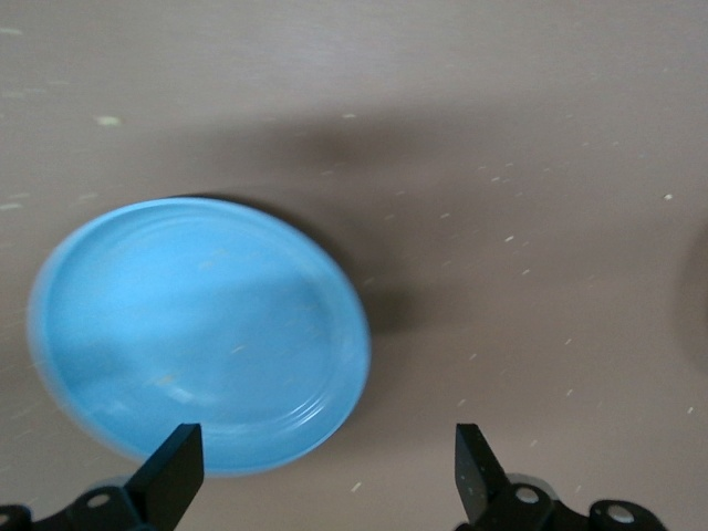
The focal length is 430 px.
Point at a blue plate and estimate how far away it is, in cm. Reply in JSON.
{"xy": [185, 309], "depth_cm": 27.1}
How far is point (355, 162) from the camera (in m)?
0.250
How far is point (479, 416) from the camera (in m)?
0.330
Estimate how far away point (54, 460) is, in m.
0.322
